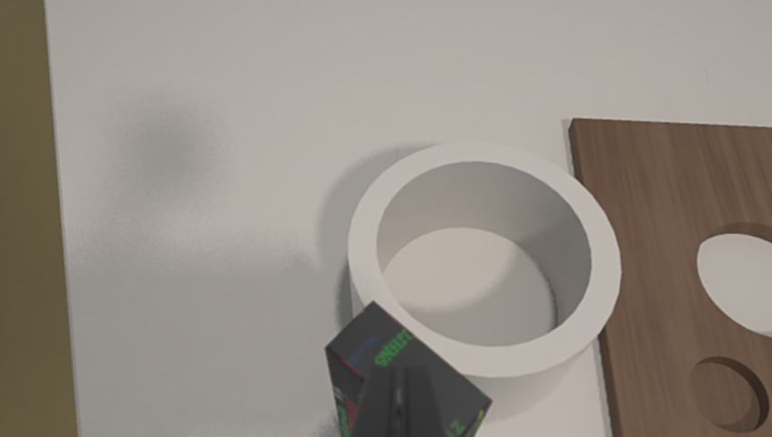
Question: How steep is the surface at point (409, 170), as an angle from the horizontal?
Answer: 0°.

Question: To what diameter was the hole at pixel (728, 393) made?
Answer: 0.03 m.

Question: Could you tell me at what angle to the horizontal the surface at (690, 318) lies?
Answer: 0°.

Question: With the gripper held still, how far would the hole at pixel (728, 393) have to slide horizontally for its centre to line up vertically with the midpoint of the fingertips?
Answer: 0.13 m.

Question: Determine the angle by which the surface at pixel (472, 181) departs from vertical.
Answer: 0°.

